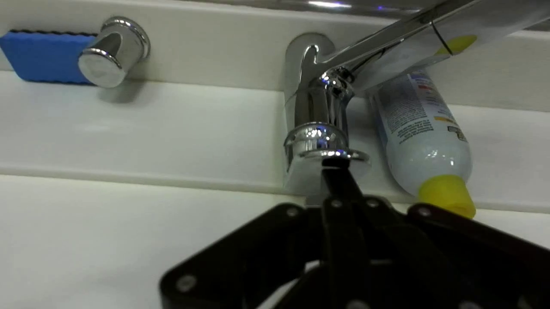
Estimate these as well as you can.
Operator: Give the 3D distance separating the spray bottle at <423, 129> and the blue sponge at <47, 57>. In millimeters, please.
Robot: 398mm.
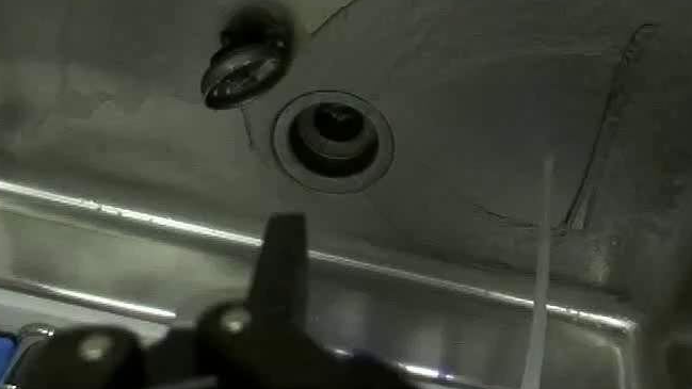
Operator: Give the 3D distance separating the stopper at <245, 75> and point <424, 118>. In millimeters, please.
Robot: 167mm.
